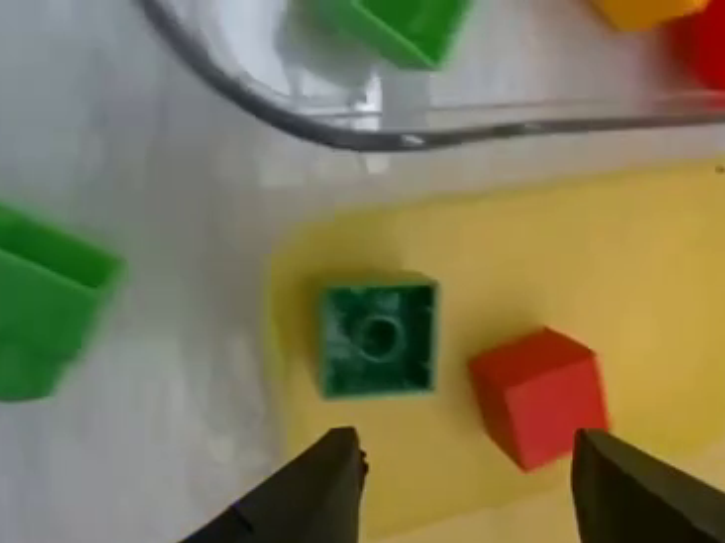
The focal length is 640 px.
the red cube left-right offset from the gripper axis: 3.1 cm to the right
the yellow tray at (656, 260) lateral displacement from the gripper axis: 8.1 cm to the right
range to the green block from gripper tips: 8.8 cm
